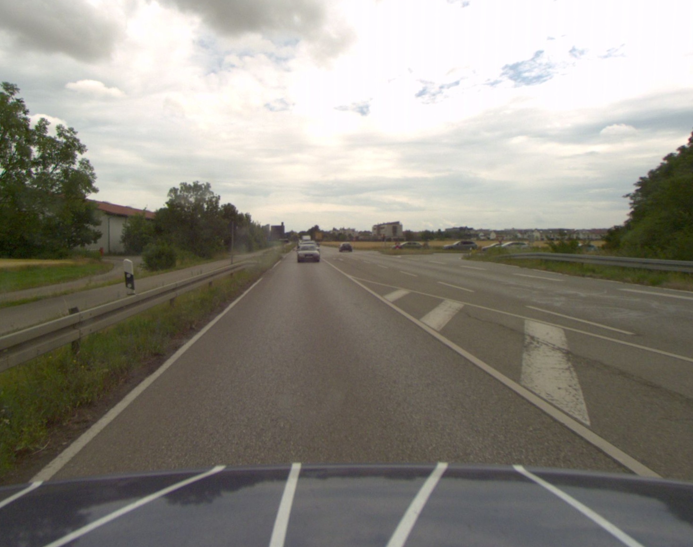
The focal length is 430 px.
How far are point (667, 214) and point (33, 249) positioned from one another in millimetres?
55547

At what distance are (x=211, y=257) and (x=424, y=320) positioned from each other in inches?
1570

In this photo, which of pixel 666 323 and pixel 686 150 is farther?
pixel 686 150

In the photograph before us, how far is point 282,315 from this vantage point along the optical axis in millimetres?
9954

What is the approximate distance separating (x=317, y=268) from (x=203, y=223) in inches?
990

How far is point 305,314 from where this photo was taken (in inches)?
394

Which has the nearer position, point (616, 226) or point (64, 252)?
point (616, 226)

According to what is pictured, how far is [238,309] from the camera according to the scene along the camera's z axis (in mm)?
10852

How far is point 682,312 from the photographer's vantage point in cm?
982

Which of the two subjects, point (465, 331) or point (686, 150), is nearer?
point (465, 331)

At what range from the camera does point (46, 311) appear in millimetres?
11338

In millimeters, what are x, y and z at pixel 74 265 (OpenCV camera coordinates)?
(-25044, -705, 36719)

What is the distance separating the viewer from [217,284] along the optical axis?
14.4 meters

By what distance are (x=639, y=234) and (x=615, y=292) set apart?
1177cm

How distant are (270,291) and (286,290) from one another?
2.33 feet

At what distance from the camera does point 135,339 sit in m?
6.38

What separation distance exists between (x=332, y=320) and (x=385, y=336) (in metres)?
1.82

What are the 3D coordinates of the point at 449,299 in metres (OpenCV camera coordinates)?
(2.69, 0.68, 12.21)

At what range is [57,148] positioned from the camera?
12448mm

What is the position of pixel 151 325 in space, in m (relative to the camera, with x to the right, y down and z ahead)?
(-3.66, 0.96, 7.72)

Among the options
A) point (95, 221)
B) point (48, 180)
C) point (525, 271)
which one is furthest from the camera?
point (95, 221)

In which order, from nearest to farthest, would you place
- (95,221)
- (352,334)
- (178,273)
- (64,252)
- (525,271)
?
(352,334), (525,271), (178,273), (64,252), (95,221)

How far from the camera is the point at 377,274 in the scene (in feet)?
68.0
